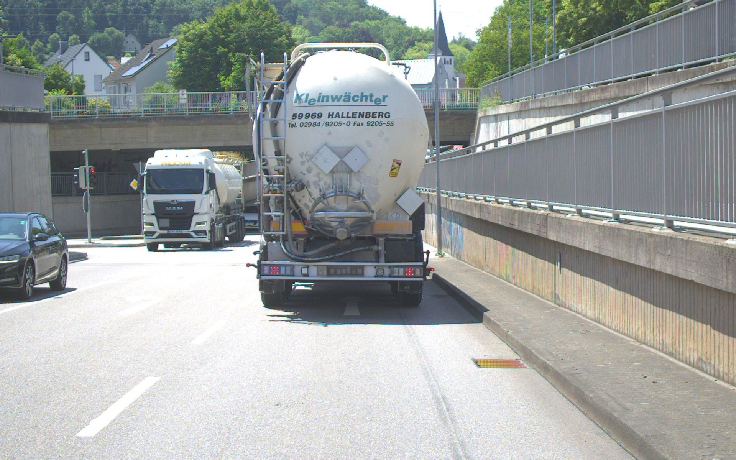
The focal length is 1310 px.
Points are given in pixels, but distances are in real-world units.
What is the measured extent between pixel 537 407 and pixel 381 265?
7721 millimetres

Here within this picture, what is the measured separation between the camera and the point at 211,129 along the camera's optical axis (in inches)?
2904

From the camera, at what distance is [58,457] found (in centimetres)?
811

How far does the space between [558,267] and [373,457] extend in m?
11.5

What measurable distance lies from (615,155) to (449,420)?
633cm

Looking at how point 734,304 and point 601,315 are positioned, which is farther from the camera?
point 601,315

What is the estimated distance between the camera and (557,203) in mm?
19549

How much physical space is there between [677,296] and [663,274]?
1.04ft

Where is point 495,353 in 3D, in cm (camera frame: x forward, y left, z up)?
(1404, -138, -136)

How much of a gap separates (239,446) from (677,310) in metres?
4.96

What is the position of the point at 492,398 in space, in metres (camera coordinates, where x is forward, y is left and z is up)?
(10.80, -1.04, -1.41)

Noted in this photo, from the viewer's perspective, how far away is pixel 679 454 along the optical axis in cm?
751

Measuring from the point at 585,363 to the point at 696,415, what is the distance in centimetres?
315

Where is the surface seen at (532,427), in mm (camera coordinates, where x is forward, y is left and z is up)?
(9319, -1185, -1425)

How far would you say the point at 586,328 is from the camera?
15084mm

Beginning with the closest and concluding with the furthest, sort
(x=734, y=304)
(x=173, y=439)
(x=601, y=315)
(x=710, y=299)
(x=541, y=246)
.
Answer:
(x=173, y=439), (x=734, y=304), (x=710, y=299), (x=601, y=315), (x=541, y=246)

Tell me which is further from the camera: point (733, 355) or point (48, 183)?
point (48, 183)

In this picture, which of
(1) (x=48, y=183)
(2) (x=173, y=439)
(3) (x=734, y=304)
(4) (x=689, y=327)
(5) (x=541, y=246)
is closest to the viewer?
(2) (x=173, y=439)

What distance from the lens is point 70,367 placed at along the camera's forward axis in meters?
12.6

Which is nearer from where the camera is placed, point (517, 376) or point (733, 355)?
point (733, 355)

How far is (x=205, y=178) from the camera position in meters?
52.0

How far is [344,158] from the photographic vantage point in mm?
17784

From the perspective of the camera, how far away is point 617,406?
933 centimetres
